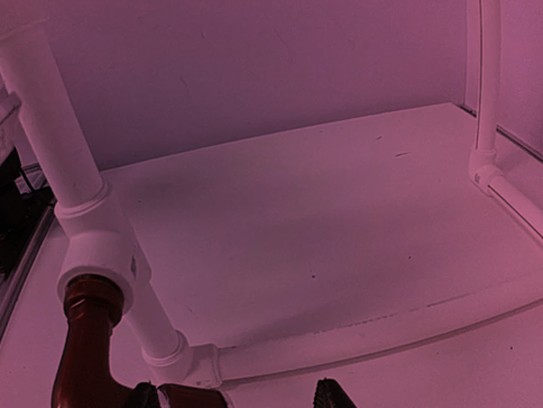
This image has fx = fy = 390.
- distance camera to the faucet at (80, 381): 12 centimeters.
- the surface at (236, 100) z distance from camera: 63 centimeters.
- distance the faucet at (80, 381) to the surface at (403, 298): 28 centimeters.
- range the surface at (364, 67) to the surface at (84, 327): 62 centimeters.
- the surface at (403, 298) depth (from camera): 32 centimeters.
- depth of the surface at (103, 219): 17 centimeters.
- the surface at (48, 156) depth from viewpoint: 15 centimeters.
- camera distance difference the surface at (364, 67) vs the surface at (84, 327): 49 centimeters.
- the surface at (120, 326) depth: 33 centimeters.
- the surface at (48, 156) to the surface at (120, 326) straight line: 23 centimeters.
